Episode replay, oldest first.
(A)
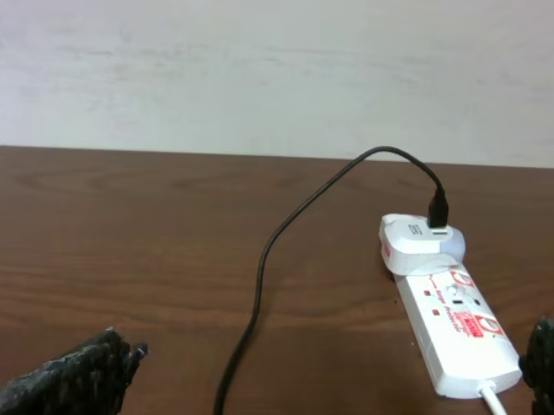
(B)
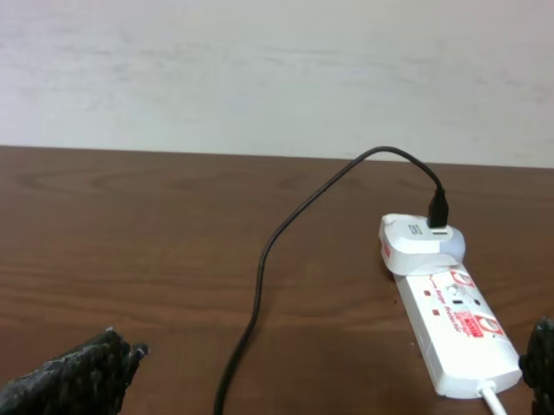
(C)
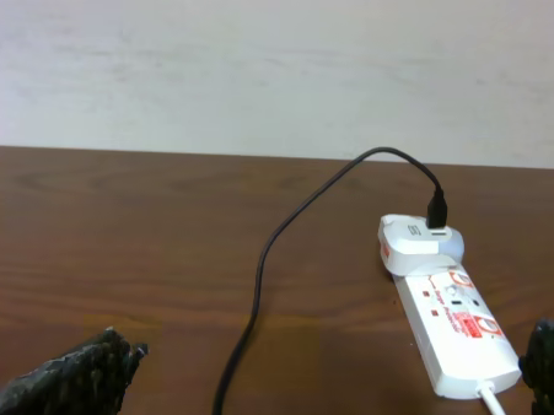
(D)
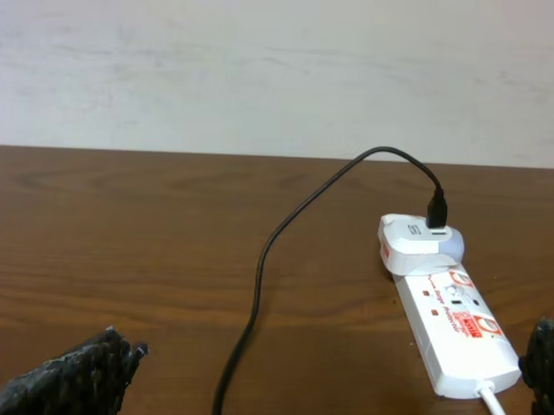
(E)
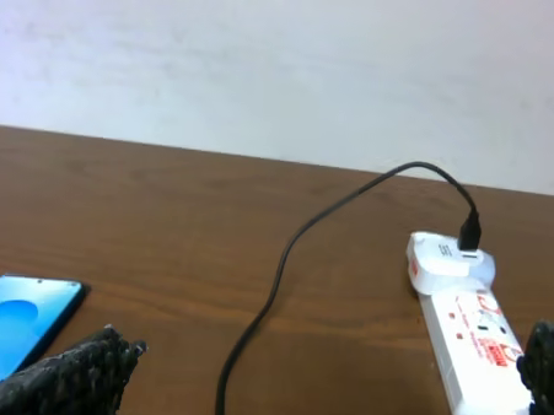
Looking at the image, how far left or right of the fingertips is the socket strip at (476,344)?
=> Best guess: 12 cm right.
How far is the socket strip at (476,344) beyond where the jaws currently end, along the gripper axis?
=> 17 cm in the pointing direction.
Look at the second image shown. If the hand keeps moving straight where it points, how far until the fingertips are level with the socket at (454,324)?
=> Looks like 17 cm.
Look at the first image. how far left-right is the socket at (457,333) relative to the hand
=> Close to 11 cm right.
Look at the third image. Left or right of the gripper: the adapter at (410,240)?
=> That's right.
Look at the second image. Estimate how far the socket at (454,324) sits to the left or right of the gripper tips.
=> About 11 cm right.
